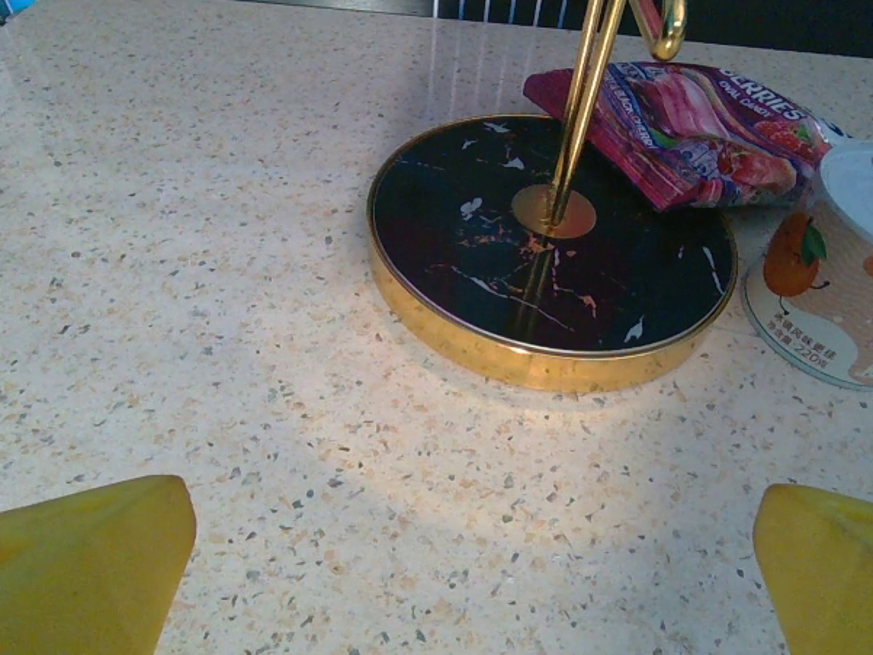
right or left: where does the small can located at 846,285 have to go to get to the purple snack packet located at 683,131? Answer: left
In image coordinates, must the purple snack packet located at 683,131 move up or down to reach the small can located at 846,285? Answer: down
